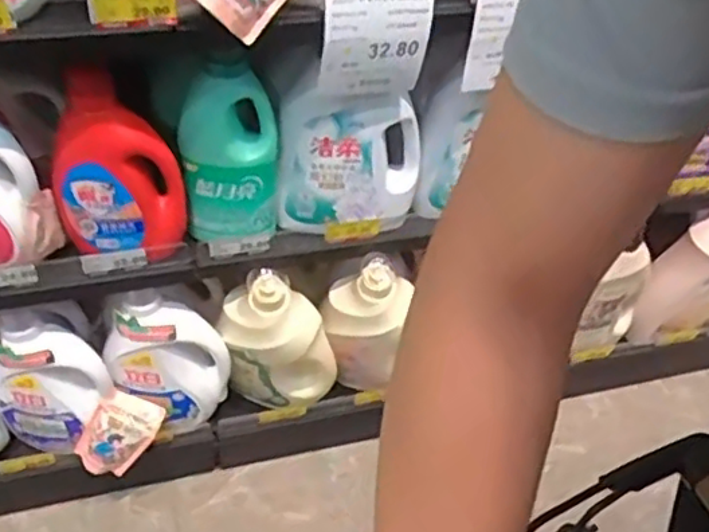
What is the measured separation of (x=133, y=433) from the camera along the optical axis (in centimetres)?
129.9

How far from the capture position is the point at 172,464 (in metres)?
1.432

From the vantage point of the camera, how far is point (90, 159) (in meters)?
1.036

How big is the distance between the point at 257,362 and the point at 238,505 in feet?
1.190

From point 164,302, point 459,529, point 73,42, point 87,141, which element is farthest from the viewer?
point 164,302

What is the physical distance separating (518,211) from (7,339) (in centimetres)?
106.4

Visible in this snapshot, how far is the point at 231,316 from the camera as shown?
125.8 centimetres

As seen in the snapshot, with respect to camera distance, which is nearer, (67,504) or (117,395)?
(117,395)

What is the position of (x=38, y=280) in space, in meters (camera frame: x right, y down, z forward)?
(-0.462, 0.021, 1.093)

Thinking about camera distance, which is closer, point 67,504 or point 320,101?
point 320,101

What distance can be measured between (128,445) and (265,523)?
0.330 meters

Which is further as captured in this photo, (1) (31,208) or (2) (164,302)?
(2) (164,302)

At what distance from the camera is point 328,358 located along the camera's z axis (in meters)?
1.343

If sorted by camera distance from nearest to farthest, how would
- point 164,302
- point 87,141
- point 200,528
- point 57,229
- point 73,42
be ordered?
point 73,42 → point 87,141 → point 57,229 → point 164,302 → point 200,528

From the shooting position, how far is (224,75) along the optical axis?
3.372 ft

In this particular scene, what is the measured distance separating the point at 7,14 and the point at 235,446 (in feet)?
2.871

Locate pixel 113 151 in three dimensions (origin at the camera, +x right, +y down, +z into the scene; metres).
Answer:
(-0.328, -0.154, 1.035)

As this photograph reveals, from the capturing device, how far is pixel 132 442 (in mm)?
1303

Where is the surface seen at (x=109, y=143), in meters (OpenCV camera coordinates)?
(-0.328, -0.163, 1.020)

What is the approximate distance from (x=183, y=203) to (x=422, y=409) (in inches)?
33.90

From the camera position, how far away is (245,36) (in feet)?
3.026

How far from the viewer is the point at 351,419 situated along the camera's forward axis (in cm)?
152.1

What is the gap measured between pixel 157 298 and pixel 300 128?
1.227ft
